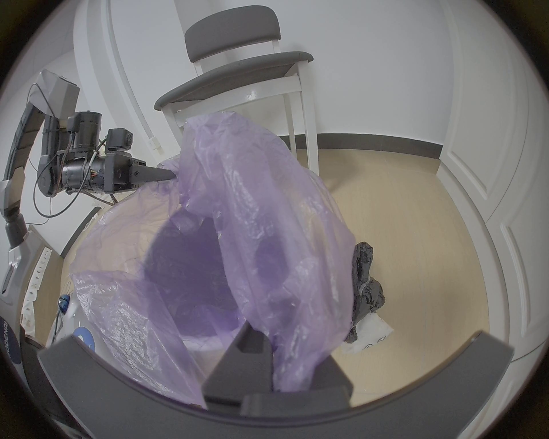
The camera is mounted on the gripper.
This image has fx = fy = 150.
Operator: I'm trying to tell which is farther from the camera, the spot at (x=346, y=185) or the spot at (x=159, y=169).
Robot: The spot at (x=346, y=185).
Operator: I'm trying to tell which is farther from the camera, the spot at (x=360, y=203) or the spot at (x=361, y=255).
Robot: The spot at (x=360, y=203).
Operator: I'm trying to tell which is farther from the camera, the spot at (x=334, y=160) or the spot at (x=356, y=189).
Robot: The spot at (x=334, y=160).
Operator: What depth does the camera see the spot at (x=402, y=163) at?
Robot: 56.6 cm.
Operator: Calculate the distance from the spot at (x=402, y=163) to the spot at (x=334, y=160).
Robot: 35.7 cm.
